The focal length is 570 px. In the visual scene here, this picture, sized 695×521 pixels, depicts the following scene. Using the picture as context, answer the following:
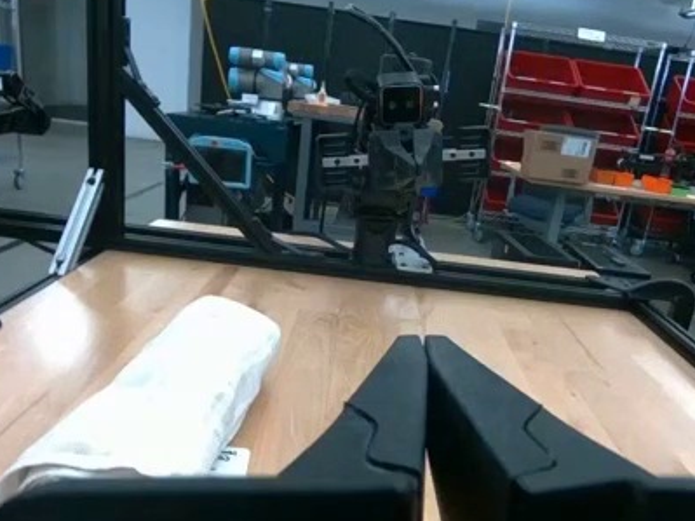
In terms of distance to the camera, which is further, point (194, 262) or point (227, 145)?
point (227, 145)

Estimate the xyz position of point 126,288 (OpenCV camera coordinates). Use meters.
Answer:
(-0.251, 0.032, 0.655)

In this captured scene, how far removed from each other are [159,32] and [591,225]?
364.5cm

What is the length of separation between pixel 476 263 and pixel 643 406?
39.9 cm

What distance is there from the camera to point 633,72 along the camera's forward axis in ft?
14.16

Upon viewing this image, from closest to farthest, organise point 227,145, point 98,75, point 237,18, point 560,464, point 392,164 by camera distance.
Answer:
point 560,464 < point 392,164 < point 98,75 < point 227,145 < point 237,18

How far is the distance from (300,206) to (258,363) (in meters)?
2.31

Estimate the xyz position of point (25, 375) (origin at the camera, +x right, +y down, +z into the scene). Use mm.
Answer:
(-254, 91, 454)

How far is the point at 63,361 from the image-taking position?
48.1cm

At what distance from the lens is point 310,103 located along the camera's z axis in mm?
2522

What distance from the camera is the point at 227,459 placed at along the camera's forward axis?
380mm

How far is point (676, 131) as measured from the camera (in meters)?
4.43

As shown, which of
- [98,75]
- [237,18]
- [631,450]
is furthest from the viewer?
[237,18]

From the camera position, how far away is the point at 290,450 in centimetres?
39.7

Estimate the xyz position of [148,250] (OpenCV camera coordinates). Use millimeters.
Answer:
(-269, -14, 780)

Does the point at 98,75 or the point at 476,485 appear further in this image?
the point at 98,75

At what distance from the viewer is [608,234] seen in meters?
3.85

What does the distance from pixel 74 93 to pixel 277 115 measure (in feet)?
9.03

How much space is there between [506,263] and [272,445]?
572 mm

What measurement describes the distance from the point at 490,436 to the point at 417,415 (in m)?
0.01

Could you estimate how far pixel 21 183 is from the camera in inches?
136.77

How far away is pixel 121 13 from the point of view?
0.71 metres

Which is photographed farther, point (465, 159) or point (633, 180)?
point (633, 180)
